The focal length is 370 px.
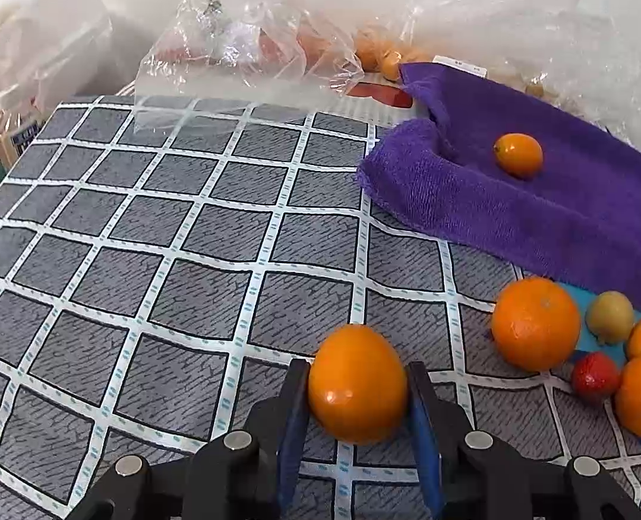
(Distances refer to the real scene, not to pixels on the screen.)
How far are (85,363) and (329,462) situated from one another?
0.096 metres

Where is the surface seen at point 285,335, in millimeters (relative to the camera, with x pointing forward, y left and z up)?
(132, 13, -27)

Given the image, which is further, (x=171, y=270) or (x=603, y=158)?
(x=603, y=158)

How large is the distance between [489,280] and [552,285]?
0.039 m

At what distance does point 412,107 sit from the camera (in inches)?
11.85

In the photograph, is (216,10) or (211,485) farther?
(216,10)

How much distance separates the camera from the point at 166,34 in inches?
9.46

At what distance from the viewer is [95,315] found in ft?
0.424

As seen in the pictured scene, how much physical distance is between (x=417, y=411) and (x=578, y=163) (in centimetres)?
30.9

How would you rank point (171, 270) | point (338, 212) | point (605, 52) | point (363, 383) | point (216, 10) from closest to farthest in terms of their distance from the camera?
point (363, 383)
point (171, 270)
point (338, 212)
point (216, 10)
point (605, 52)

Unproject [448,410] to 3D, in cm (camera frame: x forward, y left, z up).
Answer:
(8.6, -3.3, -3.9)

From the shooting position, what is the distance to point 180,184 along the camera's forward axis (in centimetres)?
18.8

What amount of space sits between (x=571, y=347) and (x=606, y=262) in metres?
0.074

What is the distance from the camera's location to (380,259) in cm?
16.3

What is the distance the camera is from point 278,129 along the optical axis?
227 mm

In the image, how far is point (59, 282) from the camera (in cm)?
13.6

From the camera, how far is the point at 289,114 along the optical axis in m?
0.238

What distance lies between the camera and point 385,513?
0.091 meters

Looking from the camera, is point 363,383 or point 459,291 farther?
point 459,291

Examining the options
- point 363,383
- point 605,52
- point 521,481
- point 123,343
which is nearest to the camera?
point 521,481

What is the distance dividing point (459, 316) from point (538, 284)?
3.7 cm

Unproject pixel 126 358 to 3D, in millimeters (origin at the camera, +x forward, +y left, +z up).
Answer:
(119, 73, -35)

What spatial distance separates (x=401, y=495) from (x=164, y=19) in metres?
0.585
